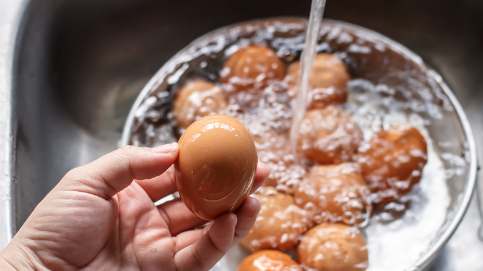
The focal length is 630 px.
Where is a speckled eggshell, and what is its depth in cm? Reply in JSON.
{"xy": [215, 165], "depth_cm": 31.9}
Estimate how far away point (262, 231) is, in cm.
40.7
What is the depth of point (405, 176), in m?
0.437
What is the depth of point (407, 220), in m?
0.439
